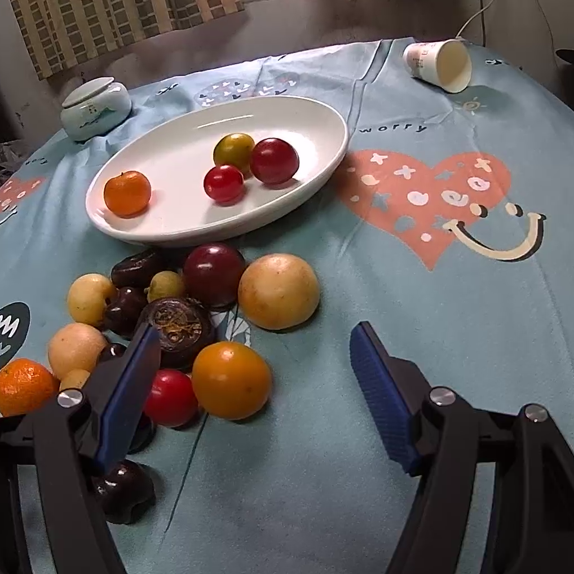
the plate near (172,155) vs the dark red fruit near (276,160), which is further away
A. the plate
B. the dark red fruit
A. the plate
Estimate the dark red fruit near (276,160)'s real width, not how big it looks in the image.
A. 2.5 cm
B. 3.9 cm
B. 3.9 cm
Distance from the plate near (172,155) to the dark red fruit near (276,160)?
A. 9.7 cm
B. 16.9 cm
B. 16.9 cm
